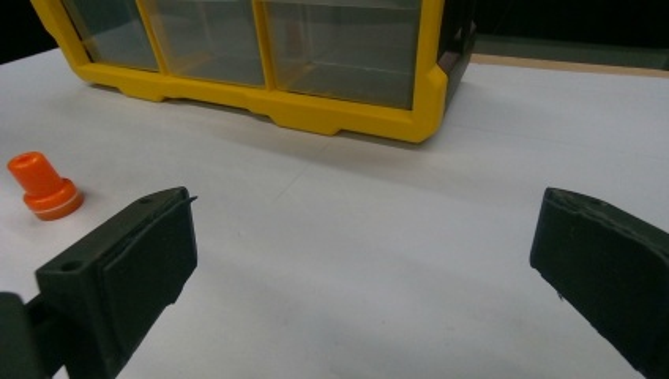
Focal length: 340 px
The width of the cap at [41, 188] is 24 mm.
